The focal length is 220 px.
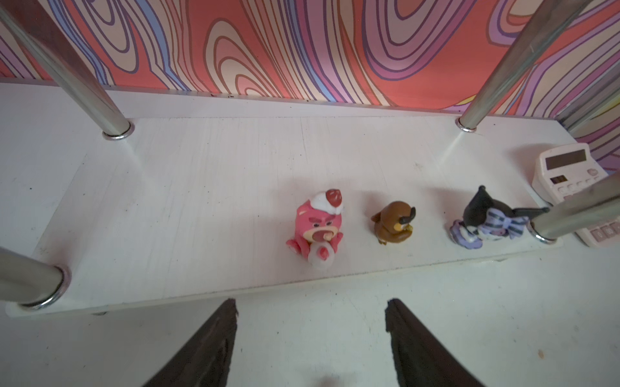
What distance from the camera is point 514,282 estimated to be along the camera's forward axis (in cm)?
27.3

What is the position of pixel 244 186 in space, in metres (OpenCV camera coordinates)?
(-0.070, -0.003, 0.227)

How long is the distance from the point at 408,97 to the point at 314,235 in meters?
0.42

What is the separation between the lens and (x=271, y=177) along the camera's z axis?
237 mm

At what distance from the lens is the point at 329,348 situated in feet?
0.71

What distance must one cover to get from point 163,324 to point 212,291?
91 mm

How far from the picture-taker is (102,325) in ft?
0.68

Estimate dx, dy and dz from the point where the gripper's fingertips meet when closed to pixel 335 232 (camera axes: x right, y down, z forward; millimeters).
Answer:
(18, -19, 73)

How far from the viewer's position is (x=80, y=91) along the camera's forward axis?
0.20 metres

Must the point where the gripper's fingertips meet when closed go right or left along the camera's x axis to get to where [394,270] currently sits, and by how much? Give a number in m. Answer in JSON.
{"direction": "right", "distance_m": 0.076}

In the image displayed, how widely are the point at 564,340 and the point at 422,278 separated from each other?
6.32 inches

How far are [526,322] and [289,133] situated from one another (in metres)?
0.35

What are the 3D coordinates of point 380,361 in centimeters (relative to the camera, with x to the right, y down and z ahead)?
(6.9, 15.9, 21.5)

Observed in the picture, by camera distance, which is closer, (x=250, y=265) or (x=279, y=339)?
(x=250, y=265)

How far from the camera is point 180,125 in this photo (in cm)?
26.2

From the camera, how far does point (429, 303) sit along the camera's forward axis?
0.25m

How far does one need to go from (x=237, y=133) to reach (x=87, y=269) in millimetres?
177

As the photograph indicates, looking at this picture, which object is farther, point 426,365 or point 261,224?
point 261,224

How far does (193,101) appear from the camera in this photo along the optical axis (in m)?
0.39

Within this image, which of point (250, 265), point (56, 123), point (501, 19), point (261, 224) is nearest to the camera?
point (250, 265)

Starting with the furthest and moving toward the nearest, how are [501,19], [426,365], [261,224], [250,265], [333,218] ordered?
1. [501,19]
2. [261,224]
3. [250,265]
4. [333,218]
5. [426,365]

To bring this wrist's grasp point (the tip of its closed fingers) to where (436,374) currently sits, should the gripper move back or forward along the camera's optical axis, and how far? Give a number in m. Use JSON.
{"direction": "back", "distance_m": 0.035}

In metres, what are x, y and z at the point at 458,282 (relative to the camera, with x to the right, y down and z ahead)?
(0.180, 0.107, 0.265)

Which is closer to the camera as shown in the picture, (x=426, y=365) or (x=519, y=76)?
(x=426, y=365)

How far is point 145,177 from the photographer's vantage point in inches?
8.66

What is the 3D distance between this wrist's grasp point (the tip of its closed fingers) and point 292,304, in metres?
0.15

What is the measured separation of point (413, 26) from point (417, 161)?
24.5cm
